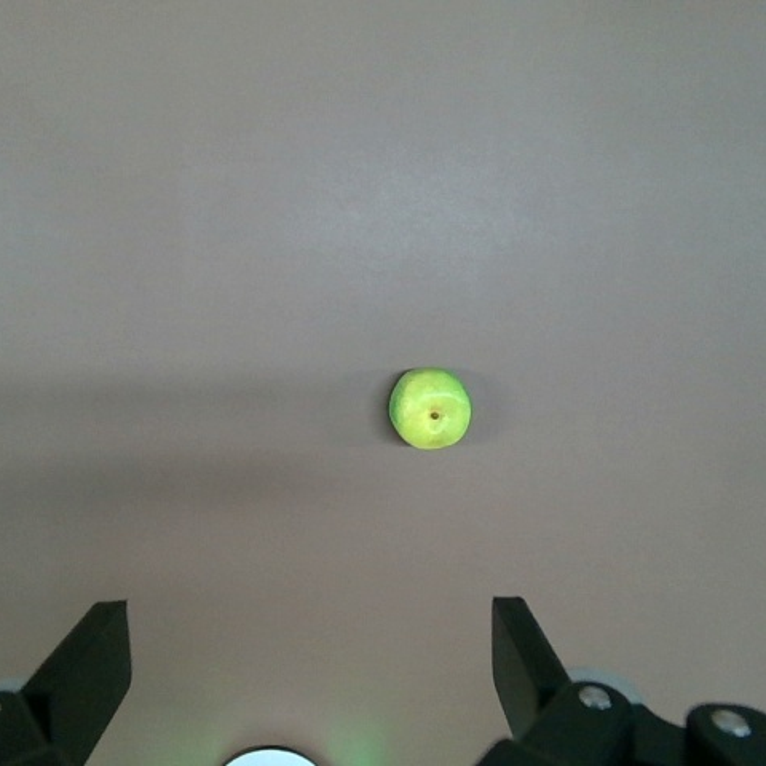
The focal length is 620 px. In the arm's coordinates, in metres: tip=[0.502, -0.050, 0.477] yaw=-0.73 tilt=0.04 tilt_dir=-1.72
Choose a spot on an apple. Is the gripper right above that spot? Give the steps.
Apple: at (431, 410)
Going straight down, the gripper lands at: (326, 374)
Error right in the picture ≈ 0.100 m
Error up in the picture ≈ -0.030 m
Picture right, in the arm's axes = (cos(yaw), sin(yaw)) = (cos(-0.73), sin(-0.73)) = (0.745, -0.667)
Picture up, in the arm's axes = (-sin(yaw), cos(yaw)) = (0.667, 0.745)
Move = error right * picture right + error up * picture up = 0.100 * (0.745, -0.667) + (-0.030) * (0.667, 0.745) = (0.054, -0.089) m
Goal = tip + move = (0.502, -0.050) + (0.054, -0.089) = (0.556, -0.139) m
Distance to move = sqrt(0.054^2 + (-0.089)^2) = 0.104 m
Lined up (within 0.02 m)? 0.104 >= 0.02, so no
